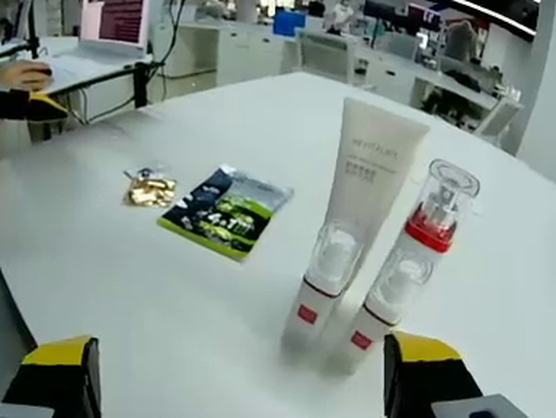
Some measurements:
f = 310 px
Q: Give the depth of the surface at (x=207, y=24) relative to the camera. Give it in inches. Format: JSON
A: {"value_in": 120.7}
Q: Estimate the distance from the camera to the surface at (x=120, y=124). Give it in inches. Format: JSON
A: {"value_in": 22.1}
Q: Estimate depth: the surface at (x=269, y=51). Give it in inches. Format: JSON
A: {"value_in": 97.5}
